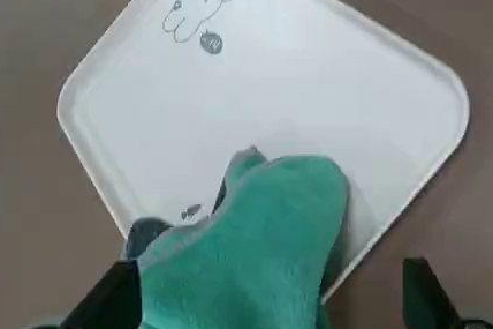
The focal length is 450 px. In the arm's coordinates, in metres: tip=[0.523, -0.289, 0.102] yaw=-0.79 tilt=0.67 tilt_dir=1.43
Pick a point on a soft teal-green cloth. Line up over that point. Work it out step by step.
Soft teal-green cloth: at (233, 282)
Going straight down, the gripper lands at: (365, 271)
Gap right in the image ≈ -0.039 m
Gap up in the image ≈ -0.007 m
Image right, in the arm's axes = (cos(yaw), sin(yaw)) = (cos(-0.79), sin(-0.79)) = (0.704, -0.710)
Image up, in the arm's axes = (-sin(yaw), cos(yaw)) = (0.710, 0.704)
Move = gap right · image right + gap up · image up = -0.039 · (0.704, -0.710) + (-0.007) · (0.710, 0.704) = (-0.032, 0.023) m
New position = tip + move = (0.523, -0.289) + (-0.032, 0.023) = (0.491, -0.266) m
Length of the move = √((-0.032)² + 0.023²) = 0.039 m
Lined up already (within 0.02 m)? 0.039 ≥ 0.02, so no
